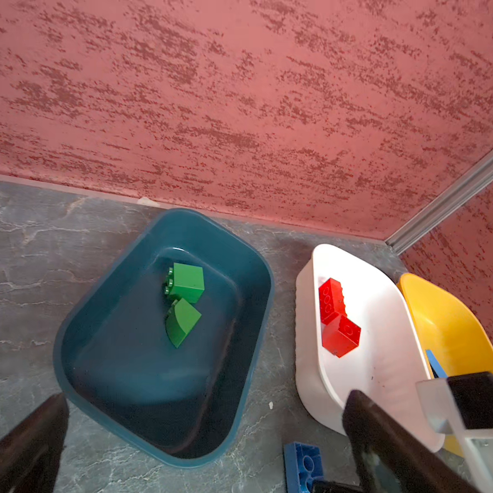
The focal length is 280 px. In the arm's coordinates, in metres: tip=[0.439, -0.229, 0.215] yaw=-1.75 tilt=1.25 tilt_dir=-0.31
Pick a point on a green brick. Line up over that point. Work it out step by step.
Green brick: at (185, 276)
Spot straight below the gripper: (113, 485)
Gap right in the picture ≈ 0.042 m
Gap up in the picture ≈ 0.183 m
Picture right, in the arm's axes = (cos(yaw), sin(yaw)) = (cos(-1.75), sin(-1.75)) = (-0.178, -0.984)
Picture up, in the arm's axes = (-sin(yaw), cos(yaw)) = (0.984, -0.178)
Move = gap right × picture right + gap up × picture up = 0.042 × (-0.178, -0.984) + 0.183 × (0.984, -0.178) = (0.173, -0.074) m
Goal = tip + move = (0.439, -0.229) + (0.173, -0.074) = (0.612, -0.303) m
Distance to move = √(0.173² + (-0.074)²) = 0.188 m
Lined up before the move (within 0.02 m)? 0.188 ≥ 0.02, so no
